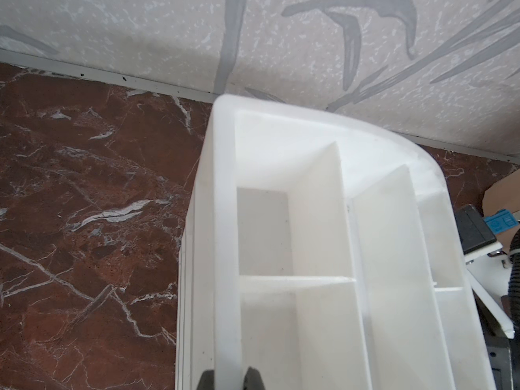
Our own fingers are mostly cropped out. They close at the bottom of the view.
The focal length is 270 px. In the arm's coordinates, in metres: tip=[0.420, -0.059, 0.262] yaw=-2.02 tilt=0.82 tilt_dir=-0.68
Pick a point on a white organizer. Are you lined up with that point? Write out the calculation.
White organizer: pixel (224, 244)
Where the gripper would land, going straight down: (232, 383)
Error right in the picture: about -0.007 m
Error up in the picture: about 0.042 m
Picture right, in the arm's axes = (cos(yaw), sin(yaw)) = (cos(-2.02), sin(-2.02)) = (-0.434, -0.901)
Picture up, in the arm's axes = (-sin(yaw), cos(yaw)) = (0.901, -0.434)
Move = error right * picture right + error up * picture up = -0.007 * (-0.434, -0.901) + 0.042 * (0.901, -0.434) = (0.041, -0.012) m
Goal = tip + move = (0.420, -0.059) + (0.041, -0.012) = (0.461, -0.071) m
Length of the move = sqrt(0.041^2 + (-0.012)^2) = 0.043 m
Lined up (within 0.02 m)? 0.043 >= 0.02, so no
